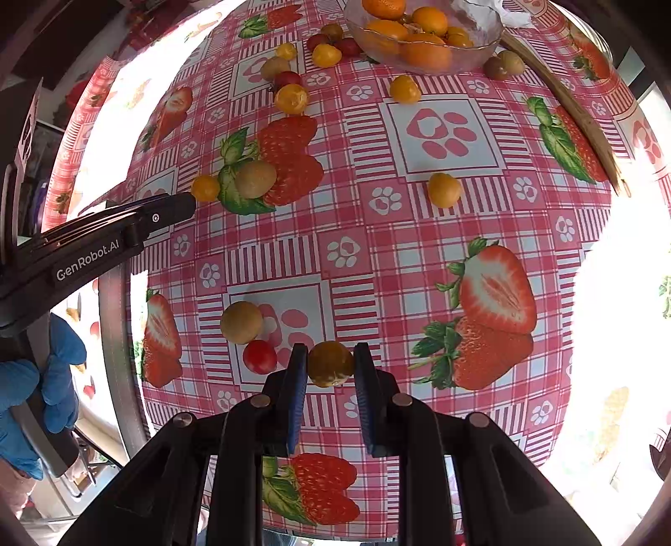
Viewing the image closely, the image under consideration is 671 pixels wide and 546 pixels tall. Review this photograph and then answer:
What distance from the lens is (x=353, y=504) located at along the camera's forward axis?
0.14 m

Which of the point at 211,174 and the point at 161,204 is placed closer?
the point at 161,204

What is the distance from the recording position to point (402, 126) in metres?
0.14

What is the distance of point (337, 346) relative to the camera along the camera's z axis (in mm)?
114

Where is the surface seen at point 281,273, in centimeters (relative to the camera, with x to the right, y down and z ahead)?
(-3.0, -0.8, 15.9)

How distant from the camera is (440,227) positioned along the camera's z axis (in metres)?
0.14

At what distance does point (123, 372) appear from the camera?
0.18 m

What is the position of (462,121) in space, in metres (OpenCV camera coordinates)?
(0.092, -0.114, 0.134)

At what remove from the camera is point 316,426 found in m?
0.15

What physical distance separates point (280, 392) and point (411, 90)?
7.30 inches

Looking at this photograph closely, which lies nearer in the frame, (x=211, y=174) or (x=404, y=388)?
(x=404, y=388)

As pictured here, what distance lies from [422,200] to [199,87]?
0.26 metres

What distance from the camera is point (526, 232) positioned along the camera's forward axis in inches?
4.85

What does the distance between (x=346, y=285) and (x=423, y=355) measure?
0.06 m

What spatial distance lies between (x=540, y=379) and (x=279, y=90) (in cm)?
26.6

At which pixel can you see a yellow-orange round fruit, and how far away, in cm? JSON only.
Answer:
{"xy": [330, 363], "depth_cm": 10.9}

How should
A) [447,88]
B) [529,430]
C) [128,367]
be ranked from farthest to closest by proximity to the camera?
1. [128,367]
2. [447,88]
3. [529,430]

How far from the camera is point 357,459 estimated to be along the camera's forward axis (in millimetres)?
142
